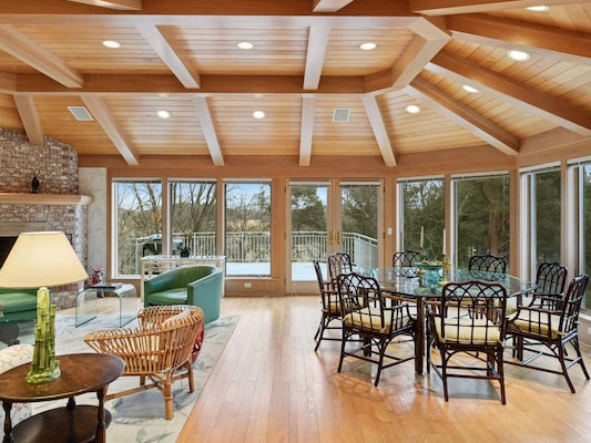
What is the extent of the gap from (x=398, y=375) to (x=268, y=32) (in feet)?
11.6

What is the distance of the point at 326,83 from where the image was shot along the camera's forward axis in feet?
16.7

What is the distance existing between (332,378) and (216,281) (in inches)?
88.8

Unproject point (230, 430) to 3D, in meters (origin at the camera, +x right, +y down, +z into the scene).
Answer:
(-0.46, 1.48, 2.87)

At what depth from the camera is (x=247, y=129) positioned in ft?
21.5

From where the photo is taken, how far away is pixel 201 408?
320 cm

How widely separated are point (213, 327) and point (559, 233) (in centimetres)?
467

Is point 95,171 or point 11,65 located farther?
point 95,171

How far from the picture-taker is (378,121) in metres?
6.03

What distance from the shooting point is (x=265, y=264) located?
764 centimetres

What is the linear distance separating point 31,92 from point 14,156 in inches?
73.1

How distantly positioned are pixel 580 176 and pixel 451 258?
228cm

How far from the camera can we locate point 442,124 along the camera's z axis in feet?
20.0

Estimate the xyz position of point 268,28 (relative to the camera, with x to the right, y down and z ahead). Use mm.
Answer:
(-255, -1854, 3847)

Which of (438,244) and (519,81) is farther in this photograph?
(438,244)

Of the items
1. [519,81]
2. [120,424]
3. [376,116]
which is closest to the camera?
[120,424]

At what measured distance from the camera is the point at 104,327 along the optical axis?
210 inches

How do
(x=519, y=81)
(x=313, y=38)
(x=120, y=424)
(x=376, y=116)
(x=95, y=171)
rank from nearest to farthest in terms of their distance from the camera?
(x=120, y=424) → (x=313, y=38) → (x=519, y=81) → (x=376, y=116) → (x=95, y=171)

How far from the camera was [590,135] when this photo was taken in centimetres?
447

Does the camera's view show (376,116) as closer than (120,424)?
No

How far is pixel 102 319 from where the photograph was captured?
5.75m

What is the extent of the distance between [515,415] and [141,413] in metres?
2.82

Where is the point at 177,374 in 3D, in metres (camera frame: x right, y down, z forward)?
(-1.07, 1.39, 3.68)
